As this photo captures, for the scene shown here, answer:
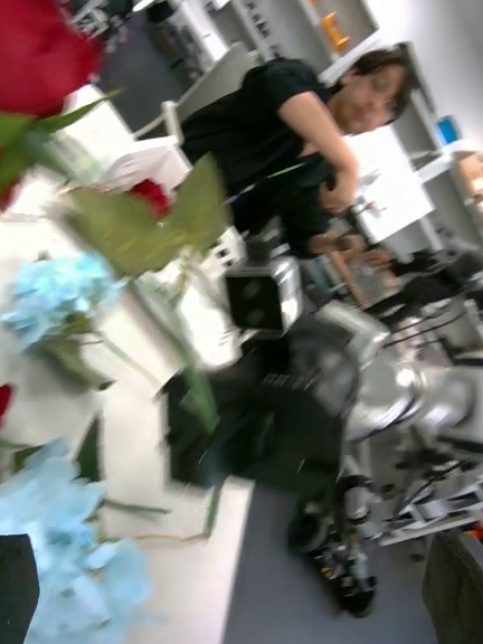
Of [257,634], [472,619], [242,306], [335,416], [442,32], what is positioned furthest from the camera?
[442,32]

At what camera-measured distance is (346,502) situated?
2.43m

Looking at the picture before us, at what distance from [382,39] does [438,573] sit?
4.98m

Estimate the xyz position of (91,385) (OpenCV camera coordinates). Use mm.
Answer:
(-161, 68, 466)

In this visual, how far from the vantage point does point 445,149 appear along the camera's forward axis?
4286 millimetres

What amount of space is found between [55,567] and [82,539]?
24 millimetres

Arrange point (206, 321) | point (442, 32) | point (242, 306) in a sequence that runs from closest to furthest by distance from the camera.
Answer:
point (242, 306)
point (206, 321)
point (442, 32)

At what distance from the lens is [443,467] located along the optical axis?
2137mm

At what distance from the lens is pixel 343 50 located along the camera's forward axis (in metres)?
4.11

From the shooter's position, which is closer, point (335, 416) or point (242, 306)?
point (335, 416)

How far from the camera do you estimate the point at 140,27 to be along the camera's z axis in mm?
3583

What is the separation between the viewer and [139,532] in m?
0.47

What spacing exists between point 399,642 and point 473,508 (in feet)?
3.97

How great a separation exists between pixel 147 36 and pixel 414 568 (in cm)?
488.1

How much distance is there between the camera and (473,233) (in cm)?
454.9

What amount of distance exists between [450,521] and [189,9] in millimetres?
3517

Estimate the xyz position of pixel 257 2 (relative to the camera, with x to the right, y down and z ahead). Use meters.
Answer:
(0.148, -2.924, 4.026)

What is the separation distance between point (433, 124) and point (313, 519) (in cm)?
384.4

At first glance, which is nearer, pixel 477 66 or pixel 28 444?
pixel 28 444

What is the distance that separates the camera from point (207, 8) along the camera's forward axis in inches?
100.05

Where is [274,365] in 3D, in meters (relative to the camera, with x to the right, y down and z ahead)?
(0.021, 0.027, 0.277)

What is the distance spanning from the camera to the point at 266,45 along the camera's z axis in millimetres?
4164

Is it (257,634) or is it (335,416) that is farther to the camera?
(257,634)
